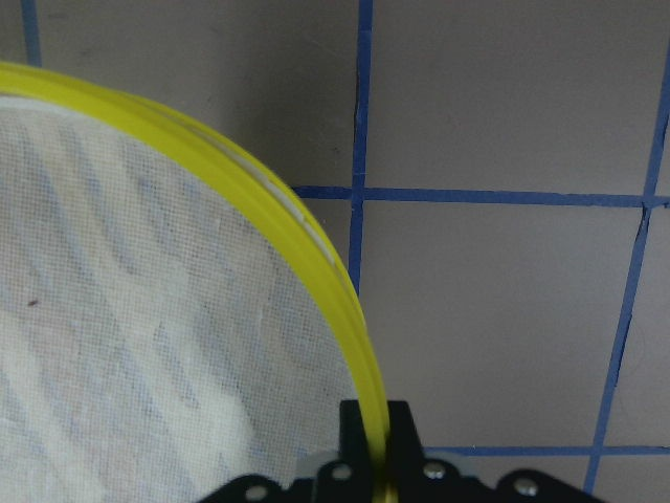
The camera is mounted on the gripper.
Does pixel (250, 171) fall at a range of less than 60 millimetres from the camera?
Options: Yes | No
No
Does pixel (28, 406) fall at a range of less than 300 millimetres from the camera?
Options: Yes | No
Yes
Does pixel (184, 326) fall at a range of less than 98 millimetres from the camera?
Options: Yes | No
No
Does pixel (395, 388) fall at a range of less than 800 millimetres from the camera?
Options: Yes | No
Yes
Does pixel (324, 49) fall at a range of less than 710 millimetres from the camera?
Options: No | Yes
Yes
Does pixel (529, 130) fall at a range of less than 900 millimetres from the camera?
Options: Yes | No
Yes
